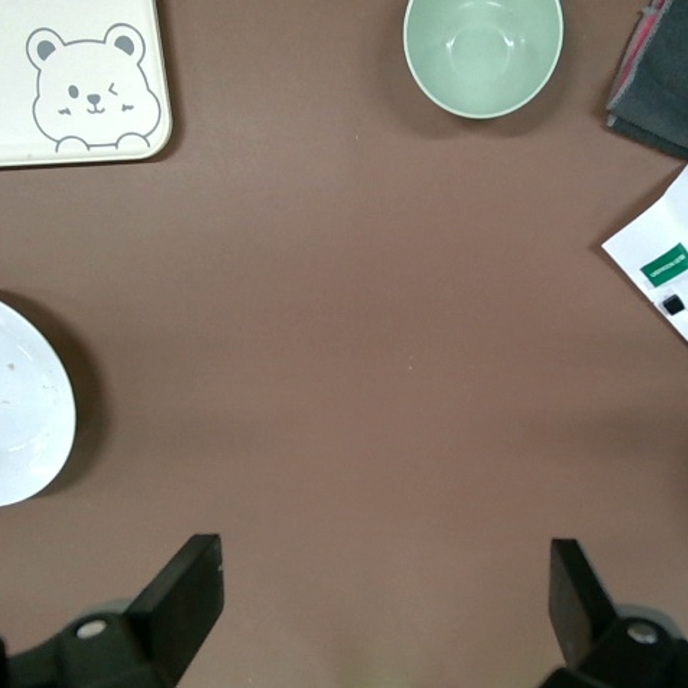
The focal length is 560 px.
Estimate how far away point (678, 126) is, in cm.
46.1
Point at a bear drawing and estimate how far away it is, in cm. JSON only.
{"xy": [95, 101], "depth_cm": 49.0}
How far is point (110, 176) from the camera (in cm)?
50.8
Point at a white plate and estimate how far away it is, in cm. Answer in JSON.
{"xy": [18, 400], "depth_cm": 55.6}
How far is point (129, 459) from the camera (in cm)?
57.5
